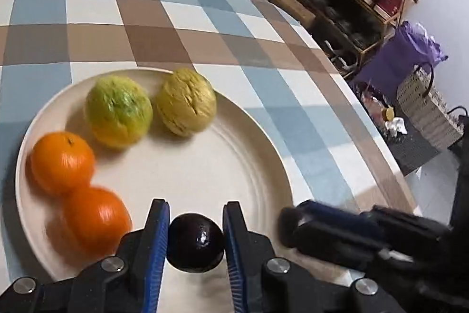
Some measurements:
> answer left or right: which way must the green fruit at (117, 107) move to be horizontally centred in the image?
right
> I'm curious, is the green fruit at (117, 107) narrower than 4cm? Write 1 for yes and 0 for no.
0
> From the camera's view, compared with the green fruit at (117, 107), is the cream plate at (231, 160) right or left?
right
